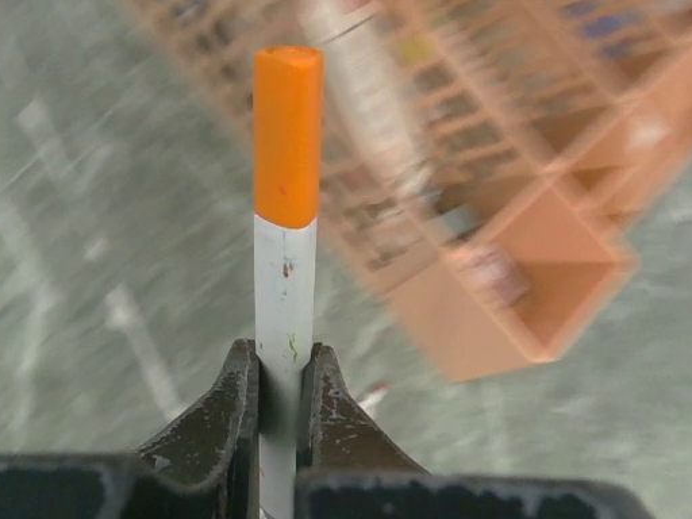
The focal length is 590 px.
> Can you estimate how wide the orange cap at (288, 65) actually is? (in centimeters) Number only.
1.1
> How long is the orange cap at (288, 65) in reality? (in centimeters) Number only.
3.1
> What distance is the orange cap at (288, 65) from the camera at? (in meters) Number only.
0.093
